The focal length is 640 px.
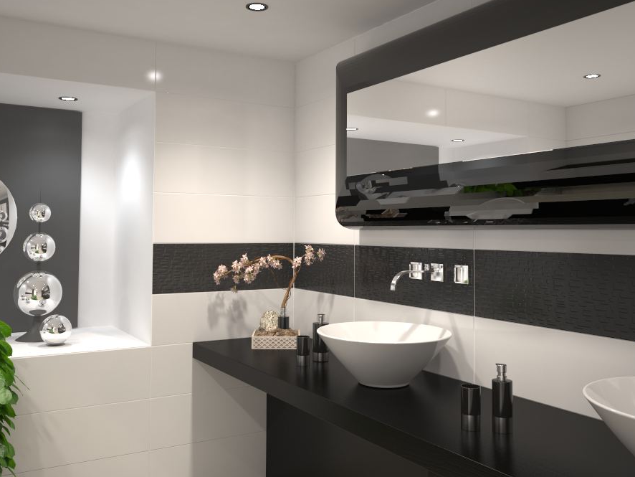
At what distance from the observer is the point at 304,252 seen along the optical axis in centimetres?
385

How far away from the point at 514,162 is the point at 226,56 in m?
2.10

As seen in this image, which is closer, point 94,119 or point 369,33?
point 369,33

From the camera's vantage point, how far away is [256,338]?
3431mm

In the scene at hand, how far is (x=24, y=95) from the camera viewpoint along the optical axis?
3.58 meters

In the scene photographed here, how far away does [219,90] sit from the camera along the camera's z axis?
3.67m

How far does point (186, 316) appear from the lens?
3.58m

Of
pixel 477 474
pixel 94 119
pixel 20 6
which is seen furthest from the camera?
pixel 94 119

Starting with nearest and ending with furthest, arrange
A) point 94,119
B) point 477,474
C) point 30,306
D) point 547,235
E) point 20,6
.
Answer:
point 477,474, point 547,235, point 20,6, point 30,306, point 94,119

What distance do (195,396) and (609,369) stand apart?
2.25 meters

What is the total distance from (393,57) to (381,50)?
0.47ft

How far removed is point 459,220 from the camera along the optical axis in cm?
253

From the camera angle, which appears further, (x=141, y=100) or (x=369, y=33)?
(x=141, y=100)

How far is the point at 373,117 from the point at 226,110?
3.88 feet

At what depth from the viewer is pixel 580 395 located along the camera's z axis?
2264 millimetres

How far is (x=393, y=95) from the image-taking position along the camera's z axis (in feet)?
8.88

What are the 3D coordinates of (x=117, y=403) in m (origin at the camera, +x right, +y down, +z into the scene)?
(-1.06, 0.87, 3.39)

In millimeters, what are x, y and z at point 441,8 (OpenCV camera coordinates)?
(558, -1033, 2828)

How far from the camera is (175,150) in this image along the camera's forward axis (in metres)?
3.53

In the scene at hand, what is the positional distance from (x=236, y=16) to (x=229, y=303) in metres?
1.62

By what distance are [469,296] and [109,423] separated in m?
1.99

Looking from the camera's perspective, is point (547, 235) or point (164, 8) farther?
point (164, 8)

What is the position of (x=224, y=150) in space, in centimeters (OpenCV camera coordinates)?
(-54, -52, 369)
